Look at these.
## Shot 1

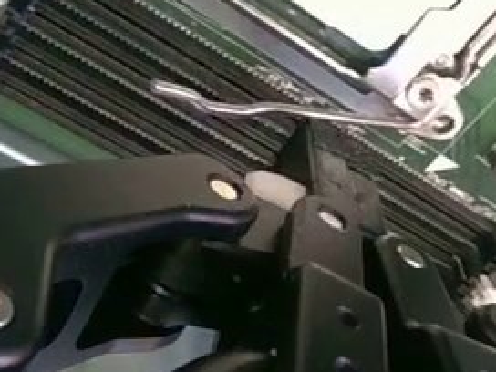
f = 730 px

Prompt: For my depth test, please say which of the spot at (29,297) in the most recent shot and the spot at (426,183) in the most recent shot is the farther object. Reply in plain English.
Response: The spot at (426,183) in the most recent shot sits farther back.

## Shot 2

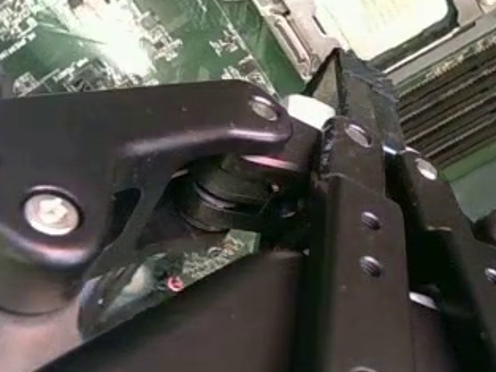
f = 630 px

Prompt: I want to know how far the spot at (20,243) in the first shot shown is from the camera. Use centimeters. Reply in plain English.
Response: It's about 8.4cm away.

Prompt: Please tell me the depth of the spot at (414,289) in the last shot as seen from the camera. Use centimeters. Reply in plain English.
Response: Around 10.8cm.

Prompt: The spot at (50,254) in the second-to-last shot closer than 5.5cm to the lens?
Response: no

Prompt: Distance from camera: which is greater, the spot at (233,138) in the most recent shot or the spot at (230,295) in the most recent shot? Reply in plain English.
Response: The spot at (233,138) in the most recent shot is deeper.

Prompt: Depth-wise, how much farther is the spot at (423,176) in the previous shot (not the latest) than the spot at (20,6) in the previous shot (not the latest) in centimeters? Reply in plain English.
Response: The spot at (423,176) in the previous shot (not the latest) is 3.3cm farther back.

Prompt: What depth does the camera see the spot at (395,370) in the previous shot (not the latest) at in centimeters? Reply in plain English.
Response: Maybe 10.7cm.

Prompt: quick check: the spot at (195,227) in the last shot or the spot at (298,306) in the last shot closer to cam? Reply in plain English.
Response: Pretty sure it's the spot at (298,306) in the last shot.

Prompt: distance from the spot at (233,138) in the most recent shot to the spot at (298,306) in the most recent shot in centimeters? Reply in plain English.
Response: ~3.7cm

